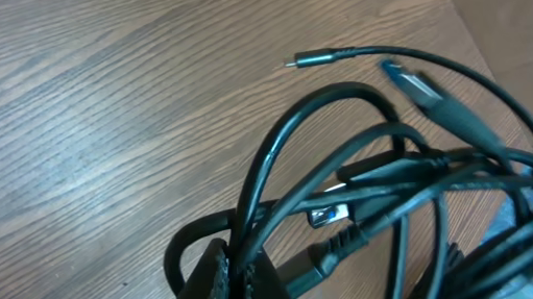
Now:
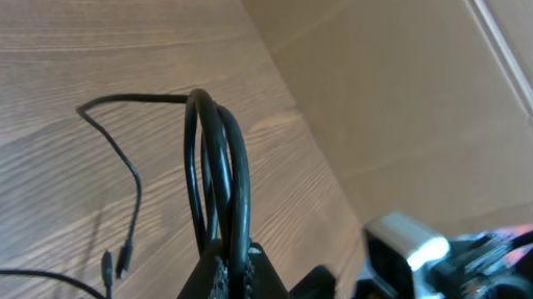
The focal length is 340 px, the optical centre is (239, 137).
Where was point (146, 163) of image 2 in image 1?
[268, 49]
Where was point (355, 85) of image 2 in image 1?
out of view
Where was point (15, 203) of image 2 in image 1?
[149, 88]
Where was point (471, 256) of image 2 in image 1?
moved
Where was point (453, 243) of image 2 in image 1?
moved
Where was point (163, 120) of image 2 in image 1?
[283, 2]
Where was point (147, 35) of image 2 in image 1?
out of view
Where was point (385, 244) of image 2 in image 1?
moved
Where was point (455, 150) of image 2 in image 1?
out of view
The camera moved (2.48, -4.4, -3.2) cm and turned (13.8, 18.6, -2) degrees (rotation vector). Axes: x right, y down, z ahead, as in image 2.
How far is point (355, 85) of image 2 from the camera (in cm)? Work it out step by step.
Same point in image 1: out of view, so can't triangulate
Depth ≈ 81.2 cm
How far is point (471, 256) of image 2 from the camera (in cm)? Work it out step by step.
Same point in image 1: it moved, so can't triangulate
Depth ≈ 18.3 cm
